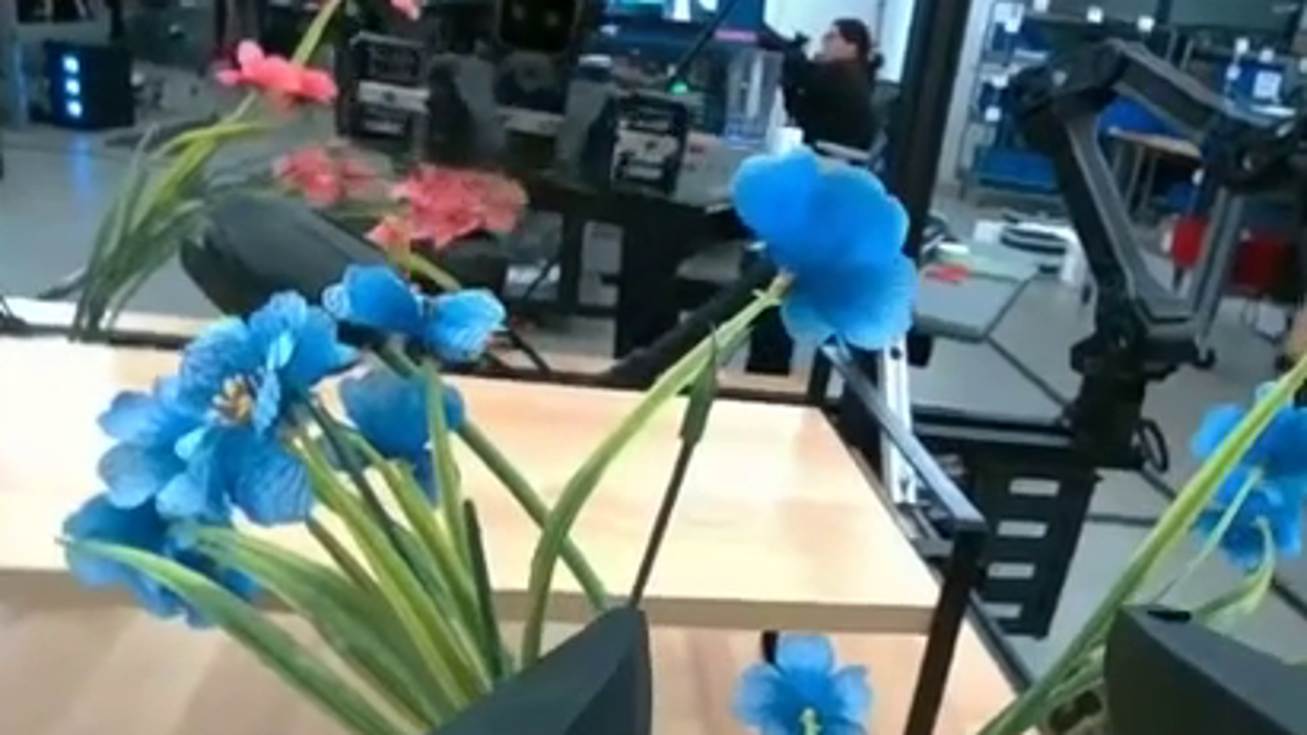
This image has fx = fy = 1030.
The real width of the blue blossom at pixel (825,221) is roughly 1 inch.
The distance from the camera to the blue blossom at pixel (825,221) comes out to 7 inches.
